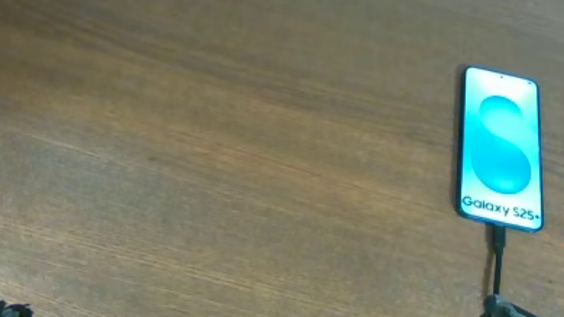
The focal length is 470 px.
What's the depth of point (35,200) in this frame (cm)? It's about 36.4 cm away.
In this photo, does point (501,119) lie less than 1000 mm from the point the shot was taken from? yes
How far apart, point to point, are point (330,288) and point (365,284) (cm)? Roughly 2.9 cm in a straight line.
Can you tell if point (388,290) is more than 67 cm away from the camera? no
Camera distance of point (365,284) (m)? Estimated at 0.376 m.
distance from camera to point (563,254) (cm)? It's roughly 41.1 cm from the lens.
